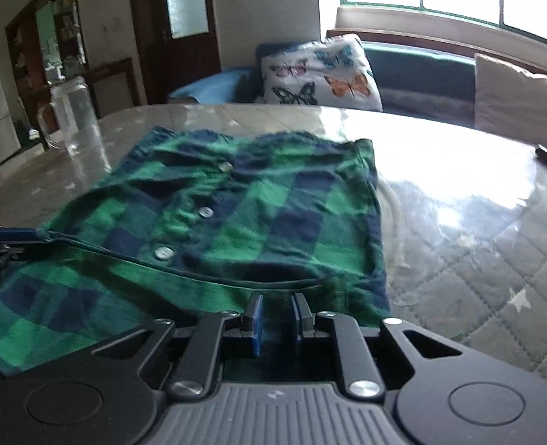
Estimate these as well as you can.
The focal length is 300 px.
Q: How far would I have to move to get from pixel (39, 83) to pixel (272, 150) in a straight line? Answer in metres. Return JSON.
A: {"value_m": 4.94}
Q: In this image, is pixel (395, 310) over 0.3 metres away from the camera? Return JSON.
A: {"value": false}
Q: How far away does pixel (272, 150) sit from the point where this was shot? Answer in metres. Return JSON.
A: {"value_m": 0.37}
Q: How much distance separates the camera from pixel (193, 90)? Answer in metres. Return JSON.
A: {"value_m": 1.43}
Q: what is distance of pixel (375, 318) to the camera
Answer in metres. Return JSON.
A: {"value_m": 0.16}
